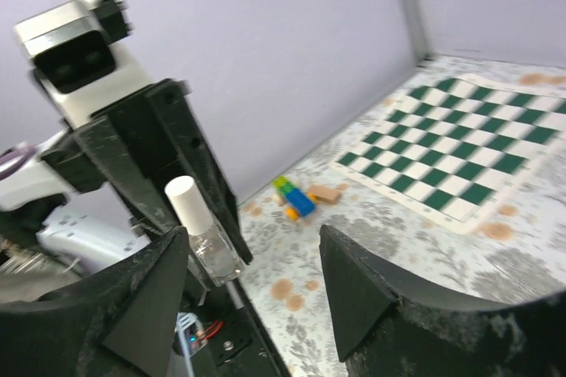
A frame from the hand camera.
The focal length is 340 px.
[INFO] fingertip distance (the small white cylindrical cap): 43 millimeters
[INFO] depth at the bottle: 190 millimeters
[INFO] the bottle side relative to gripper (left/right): left
